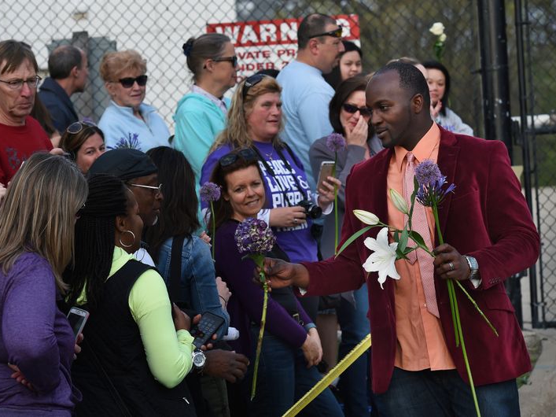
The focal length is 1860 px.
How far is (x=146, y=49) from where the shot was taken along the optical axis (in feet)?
61.2

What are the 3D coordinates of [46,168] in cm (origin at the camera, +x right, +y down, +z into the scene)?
(-77, -13, 620)

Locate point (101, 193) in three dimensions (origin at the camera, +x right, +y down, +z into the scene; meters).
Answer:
(-0.64, -0.06, 6.71)

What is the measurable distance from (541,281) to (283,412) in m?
6.15

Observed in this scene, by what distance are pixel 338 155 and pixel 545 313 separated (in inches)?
164

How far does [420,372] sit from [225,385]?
1.54 m

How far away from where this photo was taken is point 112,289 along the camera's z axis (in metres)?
6.37

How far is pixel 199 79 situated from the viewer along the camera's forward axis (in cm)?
1234

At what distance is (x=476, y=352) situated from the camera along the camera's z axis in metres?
6.70

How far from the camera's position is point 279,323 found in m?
8.80

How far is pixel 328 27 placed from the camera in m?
13.1

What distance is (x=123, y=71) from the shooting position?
12.2m

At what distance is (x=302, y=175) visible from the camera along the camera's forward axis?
10641 millimetres

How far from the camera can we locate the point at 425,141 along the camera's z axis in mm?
7031

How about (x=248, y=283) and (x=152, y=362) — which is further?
(x=248, y=283)

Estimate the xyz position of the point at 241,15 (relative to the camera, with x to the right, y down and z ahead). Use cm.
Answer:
(-43, -231, 2227)

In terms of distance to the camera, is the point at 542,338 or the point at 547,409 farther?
the point at 542,338

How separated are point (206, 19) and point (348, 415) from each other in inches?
339

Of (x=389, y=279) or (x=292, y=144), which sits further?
(x=292, y=144)

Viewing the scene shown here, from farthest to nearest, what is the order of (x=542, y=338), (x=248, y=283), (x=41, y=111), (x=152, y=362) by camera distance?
(x=542, y=338) → (x=41, y=111) → (x=248, y=283) → (x=152, y=362)

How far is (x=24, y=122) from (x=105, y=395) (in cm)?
327

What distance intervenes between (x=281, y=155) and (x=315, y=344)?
1775mm

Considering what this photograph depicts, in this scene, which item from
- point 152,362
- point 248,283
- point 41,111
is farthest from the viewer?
point 41,111
